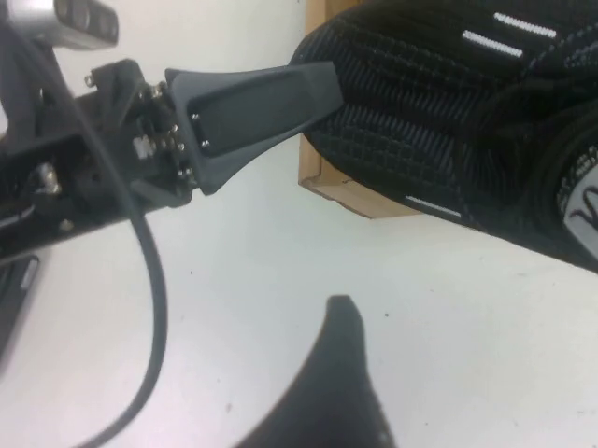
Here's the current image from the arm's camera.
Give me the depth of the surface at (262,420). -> approx. 564mm
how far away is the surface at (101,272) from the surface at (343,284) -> approx. 358mm
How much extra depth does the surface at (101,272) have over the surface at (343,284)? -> approx. 195mm
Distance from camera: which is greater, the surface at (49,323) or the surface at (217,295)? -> the surface at (49,323)
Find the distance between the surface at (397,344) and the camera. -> approx. 504mm
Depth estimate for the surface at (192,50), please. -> approx. 741mm
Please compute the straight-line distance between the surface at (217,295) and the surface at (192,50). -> approx. 331mm
